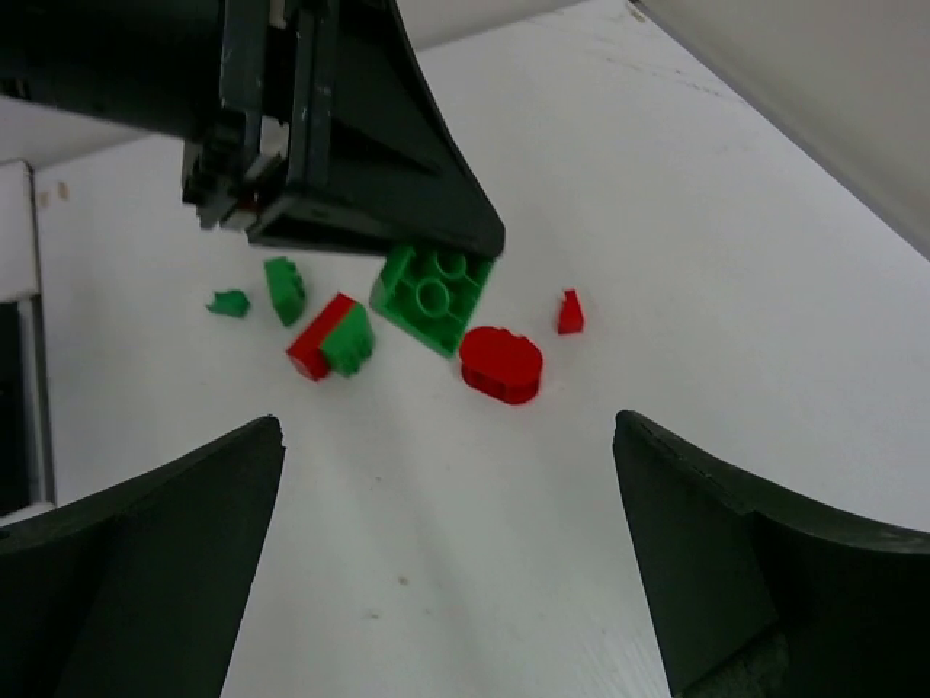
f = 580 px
[request] If the gripper always grabs whichever remaining object is closest to the camera, would it grab the red-and-green lego at <337, 342> later than the tiny green lego at <427, 290>?
[reply] yes
[request] From the camera's view, which side of the gripper, right or left, is the same side the red-and-green lego at <337, 342> is on?
[reply] left
